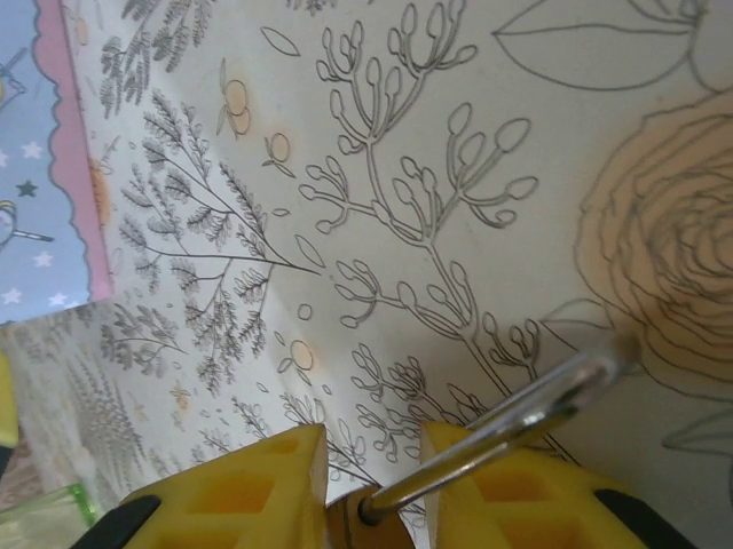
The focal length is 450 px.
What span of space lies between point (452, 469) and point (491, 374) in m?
0.021

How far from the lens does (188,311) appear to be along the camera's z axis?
0.537 ft

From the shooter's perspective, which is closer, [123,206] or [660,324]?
[660,324]

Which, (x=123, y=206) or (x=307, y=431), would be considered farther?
(x=123, y=206)

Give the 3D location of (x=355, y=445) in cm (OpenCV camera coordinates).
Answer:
(-0.4, 4.5, 11.7)

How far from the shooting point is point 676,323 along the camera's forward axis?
62 millimetres

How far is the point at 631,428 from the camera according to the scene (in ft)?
0.228

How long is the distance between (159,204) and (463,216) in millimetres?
120

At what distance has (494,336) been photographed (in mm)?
82

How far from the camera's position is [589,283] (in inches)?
2.69

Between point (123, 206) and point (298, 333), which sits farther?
point (123, 206)

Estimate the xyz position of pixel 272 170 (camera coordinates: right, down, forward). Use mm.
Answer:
(-24, -26, 112)

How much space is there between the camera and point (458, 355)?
0.289 feet

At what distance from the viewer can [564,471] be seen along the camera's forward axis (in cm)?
6.8

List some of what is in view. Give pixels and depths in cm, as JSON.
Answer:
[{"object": "padlock", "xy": [515, 414], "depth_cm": 7.4}, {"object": "cloth", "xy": [458, 149], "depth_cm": 7.7}]

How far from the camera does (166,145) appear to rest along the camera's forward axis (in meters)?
0.144

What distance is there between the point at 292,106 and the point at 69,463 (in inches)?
18.21

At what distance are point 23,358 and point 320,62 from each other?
498 millimetres
